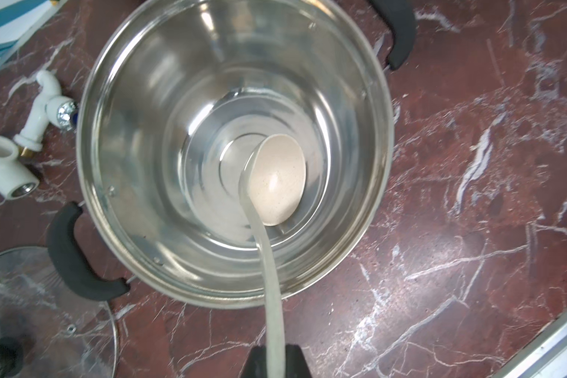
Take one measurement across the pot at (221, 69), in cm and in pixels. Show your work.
True size ≈ 25.5 cm
Opposite edges: (77, 149), (392, 149)
Size in pixels = 392 - 77 = 315 px
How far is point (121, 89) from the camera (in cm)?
22.6
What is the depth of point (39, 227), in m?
0.335
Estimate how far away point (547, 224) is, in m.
0.293
